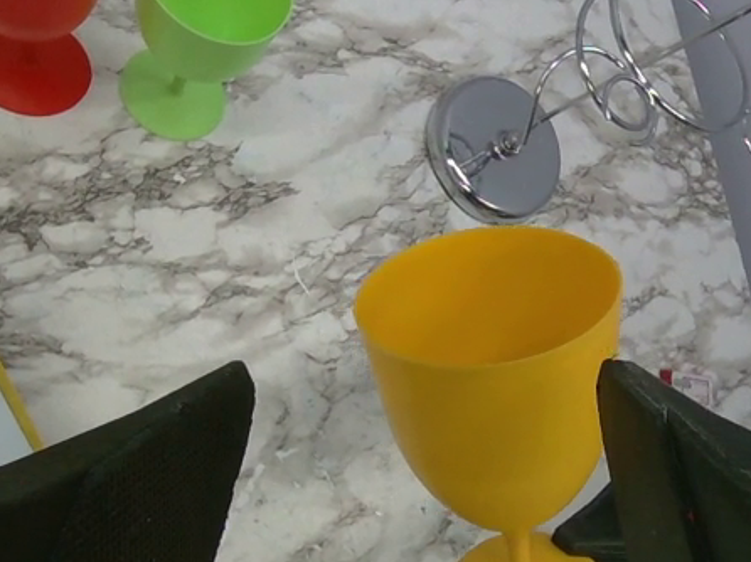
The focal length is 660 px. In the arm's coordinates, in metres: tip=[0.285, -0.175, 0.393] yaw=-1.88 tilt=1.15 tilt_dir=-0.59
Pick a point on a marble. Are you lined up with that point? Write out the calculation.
Marble: pixel (127, 261)
Where the gripper would land if it went straight down: (164, 411)
Gap right in the image ≈ -0.032 m
Gap up in the image ≈ 0.104 m
Image right, in the arm's axes = (cos(yaw), sin(yaw)) = (cos(-1.88), sin(-1.88)) = (-0.304, -0.953)
Image up, in the arm's axes = (-sin(yaw), cos(yaw)) = (0.953, -0.304)
Move = gap right × image right + gap up × image up = -0.032 × (-0.304, -0.953) + 0.104 × (0.953, -0.304) = (0.109, -0.001) m
Goal = tip + move = (0.285, -0.175) + (0.109, -0.001) = (0.394, -0.176) m
Distance to move = √(0.109² + (-0.001)²) = 0.109 m
Lined up (within 0.02 m)? 0.109 ≥ 0.02, so no
